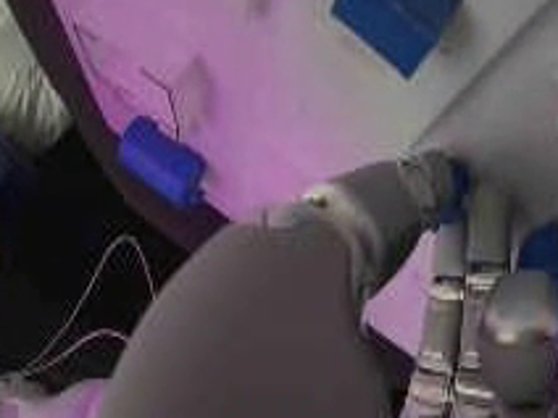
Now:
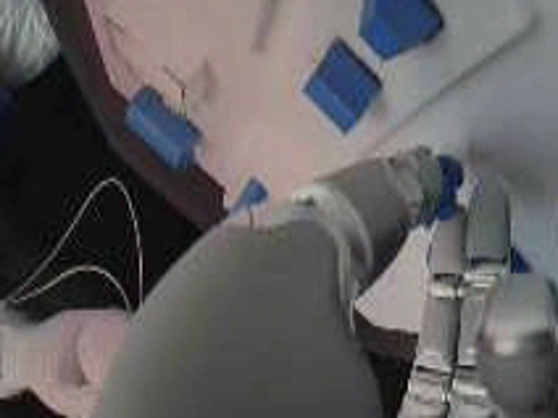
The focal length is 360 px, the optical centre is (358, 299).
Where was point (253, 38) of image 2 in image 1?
out of view
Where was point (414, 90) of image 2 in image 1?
out of view
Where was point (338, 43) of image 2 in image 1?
out of view
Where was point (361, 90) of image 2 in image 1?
out of view
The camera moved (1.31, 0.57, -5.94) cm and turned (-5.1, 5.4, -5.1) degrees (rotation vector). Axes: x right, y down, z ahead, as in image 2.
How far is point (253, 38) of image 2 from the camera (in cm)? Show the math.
Match in image 1: out of view, so can't triangulate
Estimated depth ≈ 13.9 cm
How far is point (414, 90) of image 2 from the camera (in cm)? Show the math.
Match in image 1: out of view, so can't triangulate
Estimated depth ≈ 11.6 cm
